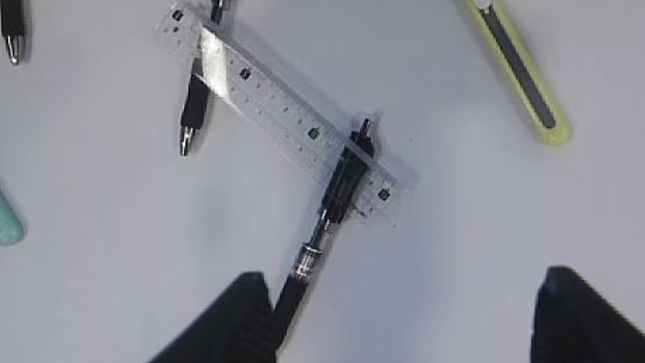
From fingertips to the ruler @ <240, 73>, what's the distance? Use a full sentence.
The gap from the gripper tips to the ruler @ <240, 73> is around 0.273 m.

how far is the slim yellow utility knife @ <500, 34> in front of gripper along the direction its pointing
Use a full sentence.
The fingertips would come level with the slim yellow utility knife @ <500, 34> after a forward move of 0.250 m.

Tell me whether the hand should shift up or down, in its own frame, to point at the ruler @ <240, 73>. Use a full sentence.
In the gripper's own frame, pointing straight at the ruler @ <240, 73> requires the gripper to move down.

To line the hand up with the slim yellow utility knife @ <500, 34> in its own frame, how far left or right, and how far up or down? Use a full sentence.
To line the gripper up with the slim yellow utility knife @ <500, 34> in its own frame, it should move 0.059 m to the right and 0.023 m down.

